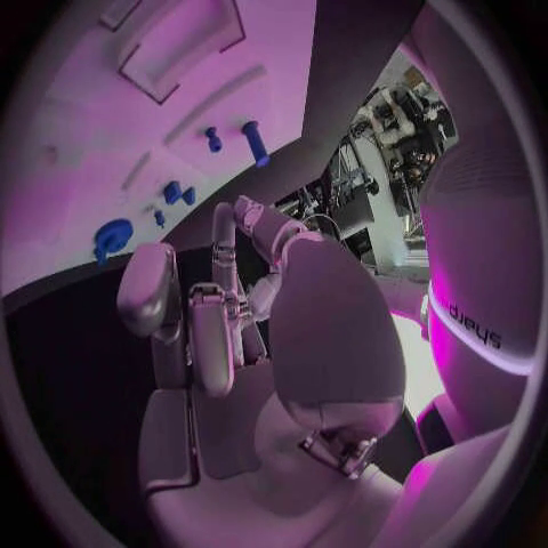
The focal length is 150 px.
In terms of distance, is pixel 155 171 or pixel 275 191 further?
pixel 275 191

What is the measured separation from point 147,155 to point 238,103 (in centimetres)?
9.6

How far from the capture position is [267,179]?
361 millimetres

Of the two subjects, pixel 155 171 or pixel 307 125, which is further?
pixel 307 125

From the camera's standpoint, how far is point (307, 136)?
0.24 metres

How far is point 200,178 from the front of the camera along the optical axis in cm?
19.8

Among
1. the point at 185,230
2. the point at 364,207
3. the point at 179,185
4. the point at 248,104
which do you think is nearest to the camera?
the point at 248,104

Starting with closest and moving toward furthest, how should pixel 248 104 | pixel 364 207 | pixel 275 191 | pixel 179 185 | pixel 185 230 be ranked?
pixel 248 104 → pixel 179 185 → pixel 185 230 → pixel 275 191 → pixel 364 207

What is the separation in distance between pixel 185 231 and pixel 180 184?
0.21 meters

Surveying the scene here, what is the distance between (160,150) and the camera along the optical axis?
0.11m

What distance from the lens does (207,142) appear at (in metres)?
0.14

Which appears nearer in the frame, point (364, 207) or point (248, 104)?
point (248, 104)

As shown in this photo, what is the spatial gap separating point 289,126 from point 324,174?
518 mm

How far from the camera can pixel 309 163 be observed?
396mm

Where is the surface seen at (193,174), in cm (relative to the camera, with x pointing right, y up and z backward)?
(-10.4, 10.9, -17.7)

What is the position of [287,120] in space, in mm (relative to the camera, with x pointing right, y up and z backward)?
(23, 172, -174)

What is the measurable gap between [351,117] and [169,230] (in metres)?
0.42

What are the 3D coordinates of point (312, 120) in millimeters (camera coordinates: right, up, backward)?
(69, 202, -200)

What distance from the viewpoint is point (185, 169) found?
15.9cm

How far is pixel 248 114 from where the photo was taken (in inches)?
5.22

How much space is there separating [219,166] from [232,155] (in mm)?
23

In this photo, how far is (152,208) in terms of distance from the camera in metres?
0.18

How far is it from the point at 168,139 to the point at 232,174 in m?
0.14
